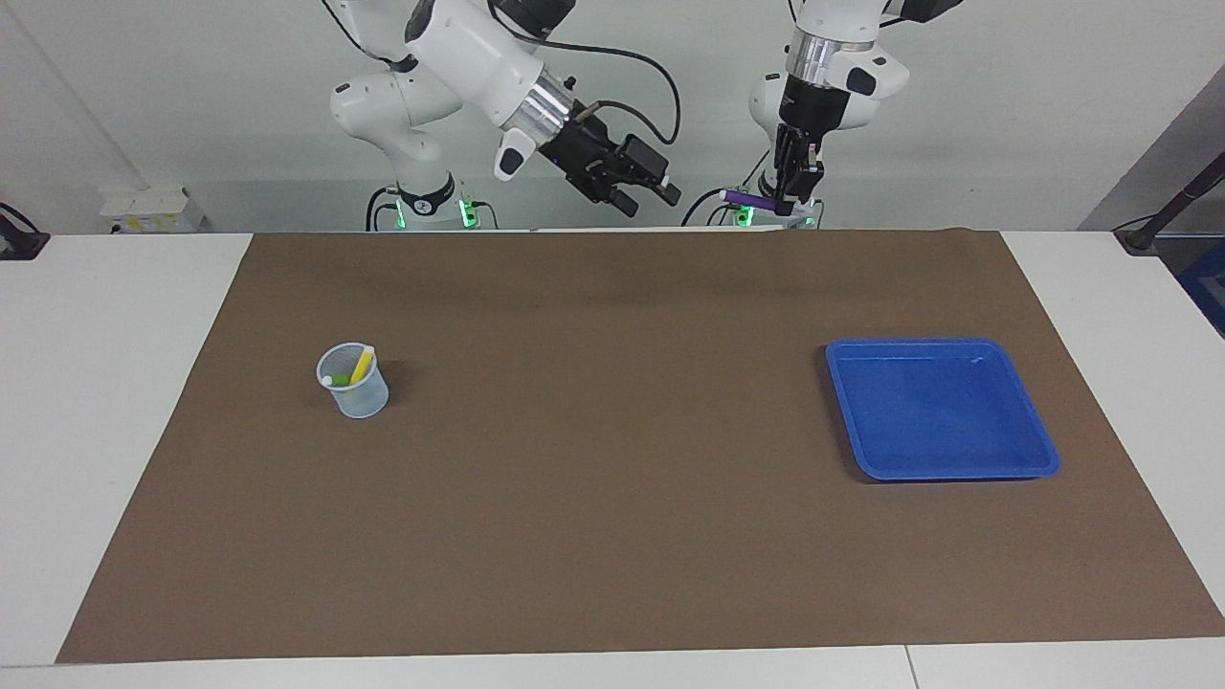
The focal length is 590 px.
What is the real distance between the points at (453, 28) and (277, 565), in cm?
75.4
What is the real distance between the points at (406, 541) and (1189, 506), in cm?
121.5
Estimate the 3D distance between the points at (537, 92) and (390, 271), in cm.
66.7
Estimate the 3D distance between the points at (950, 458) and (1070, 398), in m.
0.28
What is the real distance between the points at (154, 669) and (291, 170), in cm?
150.2
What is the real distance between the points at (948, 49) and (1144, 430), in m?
1.13
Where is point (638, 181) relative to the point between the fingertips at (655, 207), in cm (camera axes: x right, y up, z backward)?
-2.4, 1.5, 6.8
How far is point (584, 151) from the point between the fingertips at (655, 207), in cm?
13.6
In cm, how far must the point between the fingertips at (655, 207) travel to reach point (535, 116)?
20.2
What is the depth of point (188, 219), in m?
1.88
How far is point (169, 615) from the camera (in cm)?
80.2
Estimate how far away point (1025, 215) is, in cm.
212.3
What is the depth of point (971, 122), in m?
1.80
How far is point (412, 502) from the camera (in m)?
0.90
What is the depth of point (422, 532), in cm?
87.4
